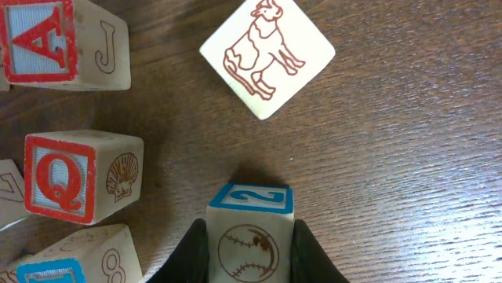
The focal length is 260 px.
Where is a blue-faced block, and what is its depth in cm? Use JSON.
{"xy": [249, 217], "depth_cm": 8.0}
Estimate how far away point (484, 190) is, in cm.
9.9
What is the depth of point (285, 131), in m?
0.109
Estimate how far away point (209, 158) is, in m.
0.116
